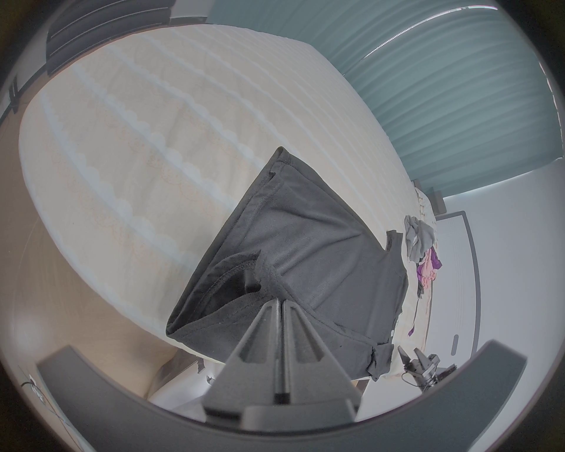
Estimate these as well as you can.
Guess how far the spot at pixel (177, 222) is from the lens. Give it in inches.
Maybe 5.3in.

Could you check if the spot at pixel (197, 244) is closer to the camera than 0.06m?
No.

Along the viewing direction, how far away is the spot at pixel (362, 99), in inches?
Maybe 41.1in.

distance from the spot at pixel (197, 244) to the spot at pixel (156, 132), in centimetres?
roughly 14.1cm

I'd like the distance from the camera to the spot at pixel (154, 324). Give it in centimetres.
Looks like 10.5cm.

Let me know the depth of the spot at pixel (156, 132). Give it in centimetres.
Estimated at 12.7cm.

